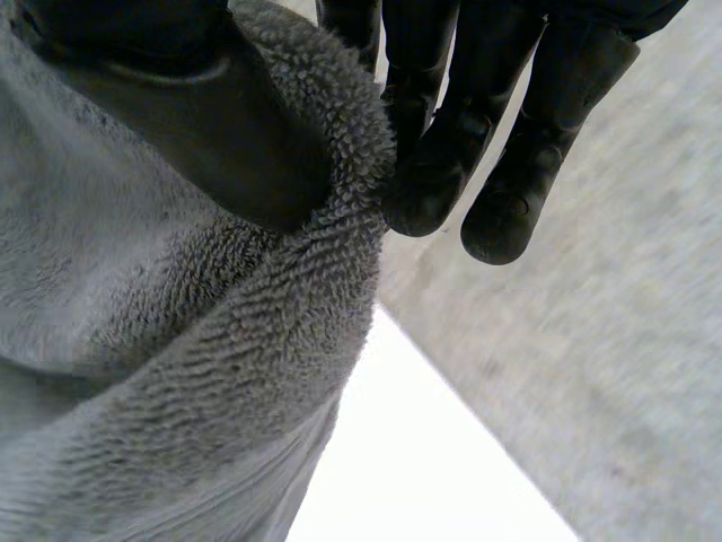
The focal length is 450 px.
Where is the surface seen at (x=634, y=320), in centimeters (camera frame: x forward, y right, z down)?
(56.8, 35.7, 6.8)

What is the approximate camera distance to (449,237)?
701mm

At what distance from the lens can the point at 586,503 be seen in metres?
0.604

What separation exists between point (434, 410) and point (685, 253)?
0.378 meters

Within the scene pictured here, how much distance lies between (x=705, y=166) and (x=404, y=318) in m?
0.454

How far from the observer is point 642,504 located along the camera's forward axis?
568 millimetres

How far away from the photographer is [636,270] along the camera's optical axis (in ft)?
1.853

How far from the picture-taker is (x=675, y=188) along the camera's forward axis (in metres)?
0.541

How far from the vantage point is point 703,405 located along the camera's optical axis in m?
0.531

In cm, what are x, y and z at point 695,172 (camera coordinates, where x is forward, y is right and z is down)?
(53.0, 40.8, -11.5)

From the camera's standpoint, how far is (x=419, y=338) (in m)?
0.734

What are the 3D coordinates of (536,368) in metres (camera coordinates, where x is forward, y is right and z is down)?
(0.635, 0.257, 0.145)

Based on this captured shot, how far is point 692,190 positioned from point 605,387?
0.270 metres

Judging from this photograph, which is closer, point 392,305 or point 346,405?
point 346,405

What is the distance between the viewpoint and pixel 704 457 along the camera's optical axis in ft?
1.747

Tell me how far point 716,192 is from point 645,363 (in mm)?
222

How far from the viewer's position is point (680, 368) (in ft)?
1.780

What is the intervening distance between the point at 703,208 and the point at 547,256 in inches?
7.25

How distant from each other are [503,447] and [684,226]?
0.387 meters
